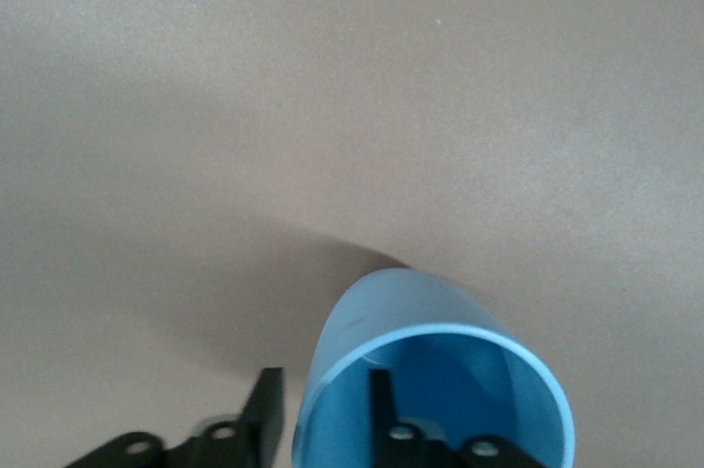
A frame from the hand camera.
### how much do we translate the arm in the plane perpendicular to the gripper's axis to target the blue cup located at (375, 304)
Measure in centimetres. Round it. Positive means right and up.
(+2, +4)

